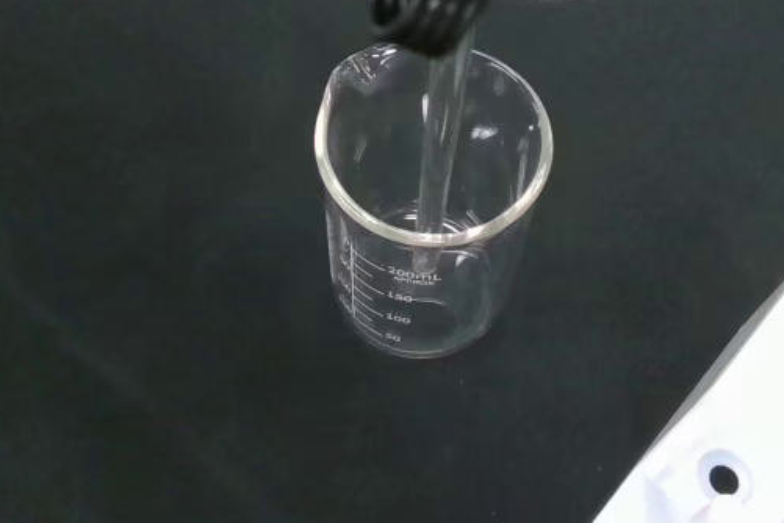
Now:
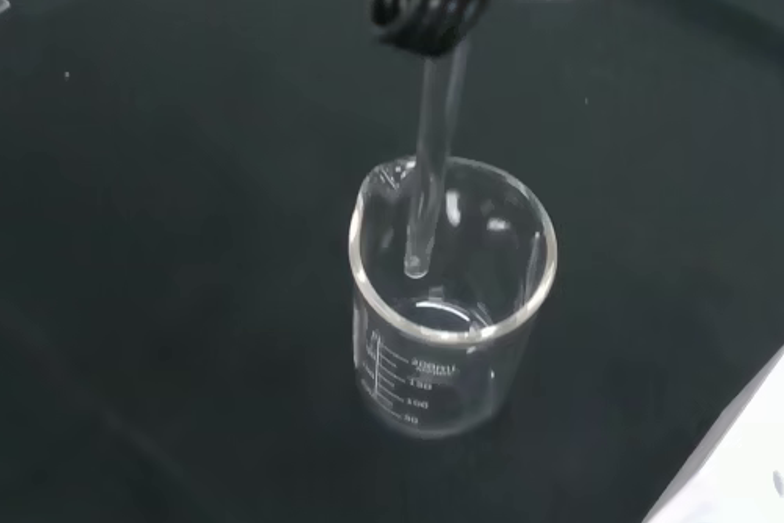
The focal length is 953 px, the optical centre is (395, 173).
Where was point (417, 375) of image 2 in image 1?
[395, 285]
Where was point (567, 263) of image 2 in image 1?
[570, 171]
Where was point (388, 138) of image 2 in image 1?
[374, 39]
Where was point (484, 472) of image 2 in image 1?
[475, 394]
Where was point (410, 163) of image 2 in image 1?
[387, 50]
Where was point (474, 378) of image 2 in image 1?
[463, 291]
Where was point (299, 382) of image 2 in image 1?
[274, 301]
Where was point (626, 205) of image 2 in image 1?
[637, 108]
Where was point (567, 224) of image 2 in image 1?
[570, 129]
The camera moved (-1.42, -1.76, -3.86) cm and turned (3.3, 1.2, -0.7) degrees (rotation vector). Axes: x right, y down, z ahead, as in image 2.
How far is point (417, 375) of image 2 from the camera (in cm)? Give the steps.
Same point in image 1: (395, 285)
Lens distortion: small
Corrected for the turn = (395, 285) rotated by (-3.3, -1.2, 0.7) degrees = (373, 341)
Parallax in x = 373 - 417 = -44 px
Pixels from centre = 373 - 395 = -22 px
Depth = (focal length × move right - pixels from centre × move ahead) / parallax = (953 × (-1.42) - (-22) × (-3.86)) / (-44) = (-1353.26 - 84.92) / (-44) = -1438.18 / (-44) = 32.7 cm
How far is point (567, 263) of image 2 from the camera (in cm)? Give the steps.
Same point in image 1: (570, 171)
Lens distortion: small
Corrected for the turn = (570, 171) rotated by (-3.3, -1.2, 0.7) degrees = (549, 228)
Parallax in y = 228 - 263 = -35 px
Pixels from centre = 228 - 173 = 55 px
Depth = (focal length × move down - pixels from centre × move ahead) / parallax = (953 × (-1.76) - 55 × (-3.86)) / (-35) = (-1677.28 - (-212.3)) / (-35) = -1464.98 / (-35) = 41.9 cm
